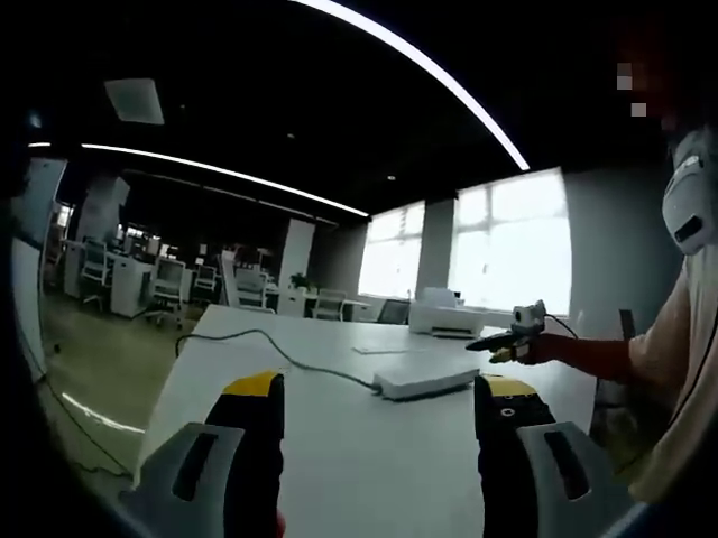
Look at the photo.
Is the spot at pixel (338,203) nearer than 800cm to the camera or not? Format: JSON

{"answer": true}

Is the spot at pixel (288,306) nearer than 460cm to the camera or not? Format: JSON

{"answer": true}

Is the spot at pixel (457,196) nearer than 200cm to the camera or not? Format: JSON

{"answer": false}

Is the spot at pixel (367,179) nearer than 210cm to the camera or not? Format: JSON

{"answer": false}

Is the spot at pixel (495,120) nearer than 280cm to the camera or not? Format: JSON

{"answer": true}

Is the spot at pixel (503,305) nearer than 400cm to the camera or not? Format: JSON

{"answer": true}

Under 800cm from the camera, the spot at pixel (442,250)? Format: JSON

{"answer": true}

